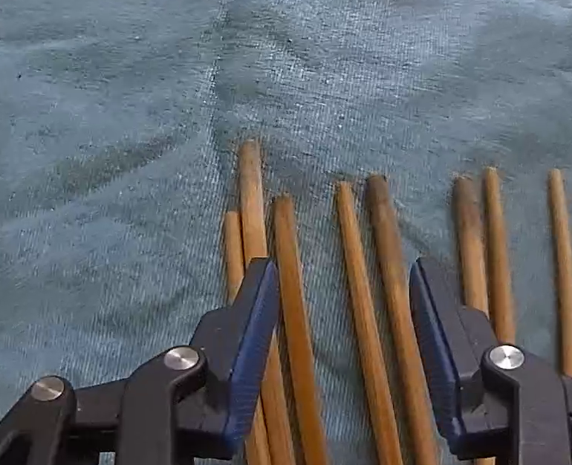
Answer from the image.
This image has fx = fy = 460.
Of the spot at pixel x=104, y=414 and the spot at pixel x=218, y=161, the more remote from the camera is the spot at pixel x=218, y=161.
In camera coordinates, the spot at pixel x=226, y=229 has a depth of 15 centimetres.
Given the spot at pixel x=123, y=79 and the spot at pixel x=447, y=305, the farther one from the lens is the spot at pixel x=123, y=79.
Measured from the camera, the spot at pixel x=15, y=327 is 14 centimetres away.
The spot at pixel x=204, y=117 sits 16 centimetres from the camera.
